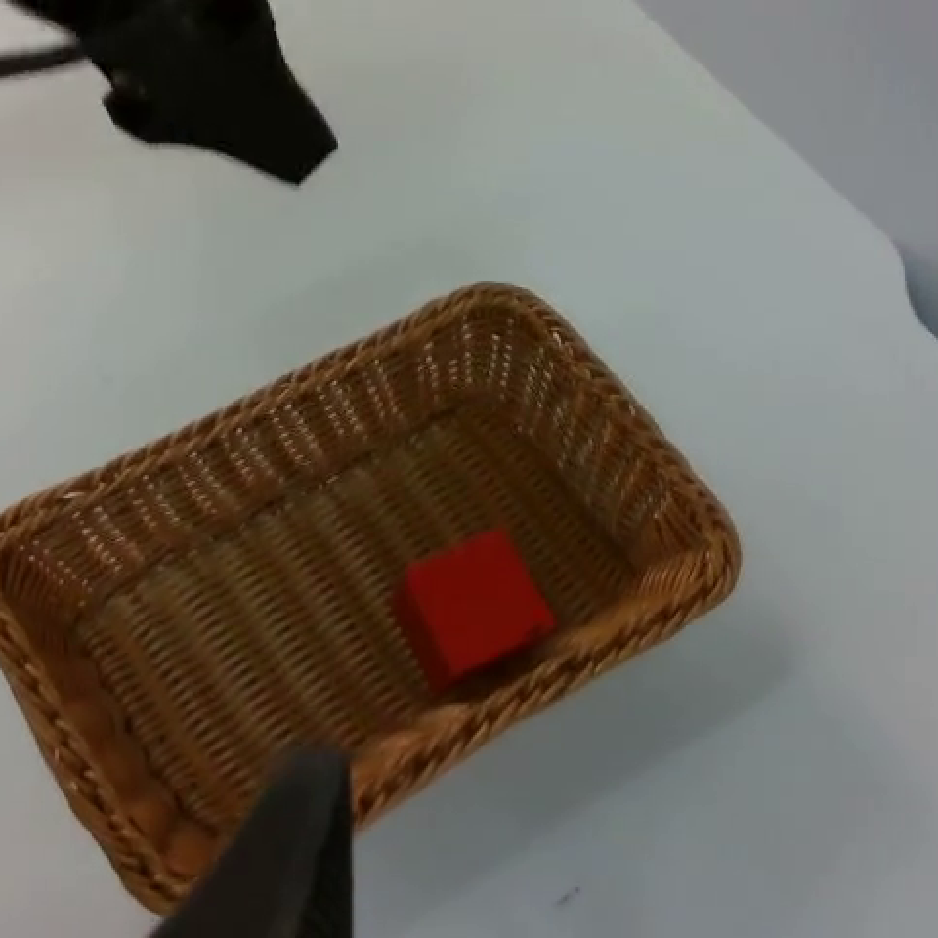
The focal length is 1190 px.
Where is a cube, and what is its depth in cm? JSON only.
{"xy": [473, 608], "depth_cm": 49.9}
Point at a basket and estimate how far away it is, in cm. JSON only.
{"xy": [36, 647], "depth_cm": 48.2}
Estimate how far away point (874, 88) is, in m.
0.656
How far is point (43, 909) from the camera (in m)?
0.494
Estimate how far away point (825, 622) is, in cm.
57.8
